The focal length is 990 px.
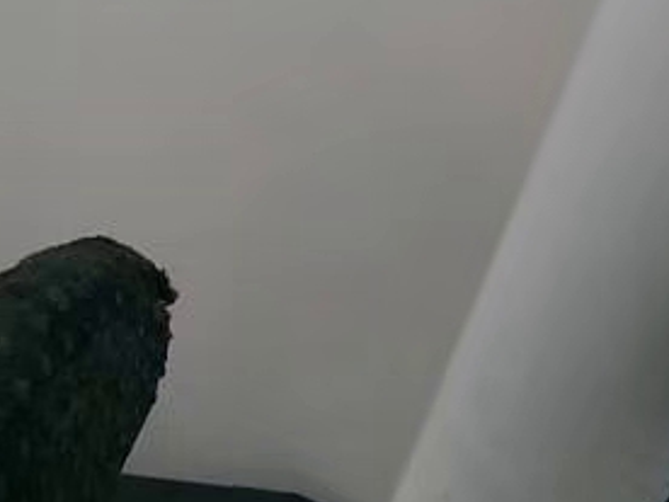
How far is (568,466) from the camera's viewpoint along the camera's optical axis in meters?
0.104

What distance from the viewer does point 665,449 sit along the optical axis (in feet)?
0.343

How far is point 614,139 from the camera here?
0.094m

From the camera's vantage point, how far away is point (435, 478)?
0.373ft

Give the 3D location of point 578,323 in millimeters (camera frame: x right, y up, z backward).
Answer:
(24, -7, -99)

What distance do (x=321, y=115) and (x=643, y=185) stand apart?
42.2cm

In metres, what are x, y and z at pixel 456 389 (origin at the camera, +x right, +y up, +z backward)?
(0.014, -0.015, -0.112)

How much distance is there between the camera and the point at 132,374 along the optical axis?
9.4 cm

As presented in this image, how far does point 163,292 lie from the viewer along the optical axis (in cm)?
10.3

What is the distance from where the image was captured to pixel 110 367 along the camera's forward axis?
8.7 centimetres

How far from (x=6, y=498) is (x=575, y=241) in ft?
0.187

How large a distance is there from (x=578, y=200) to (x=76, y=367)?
0.049 m

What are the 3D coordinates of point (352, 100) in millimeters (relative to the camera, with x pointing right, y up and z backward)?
(10, 77, -505)

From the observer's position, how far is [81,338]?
0.269ft

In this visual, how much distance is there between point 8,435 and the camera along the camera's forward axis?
6.9 cm
